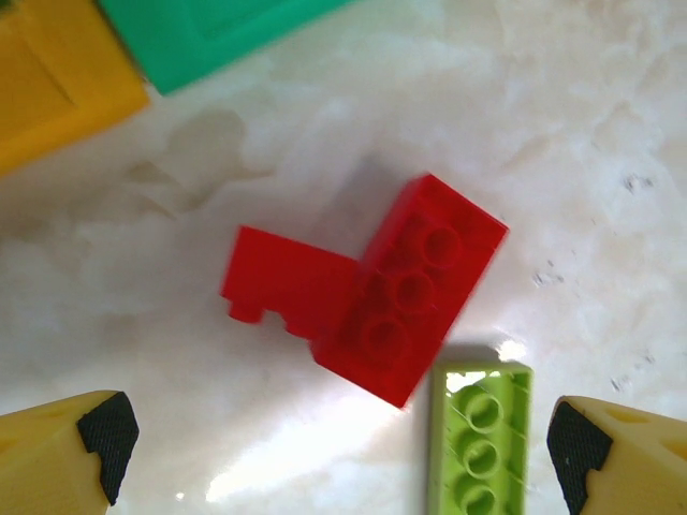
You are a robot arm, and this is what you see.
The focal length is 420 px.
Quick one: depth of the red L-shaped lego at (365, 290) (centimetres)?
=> 12.5
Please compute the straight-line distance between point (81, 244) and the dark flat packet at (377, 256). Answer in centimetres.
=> Not in frame
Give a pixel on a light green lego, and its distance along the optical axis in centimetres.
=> (480, 440), 14.1cm
